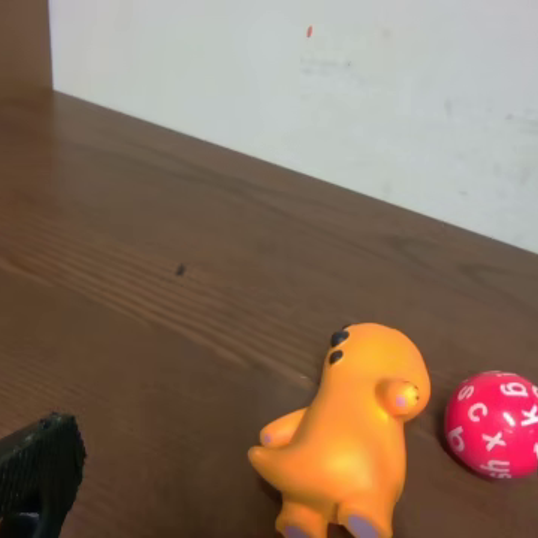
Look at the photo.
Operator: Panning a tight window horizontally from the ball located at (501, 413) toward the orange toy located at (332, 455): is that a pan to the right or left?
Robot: left
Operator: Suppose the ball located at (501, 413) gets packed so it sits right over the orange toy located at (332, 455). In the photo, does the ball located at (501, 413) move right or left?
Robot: left
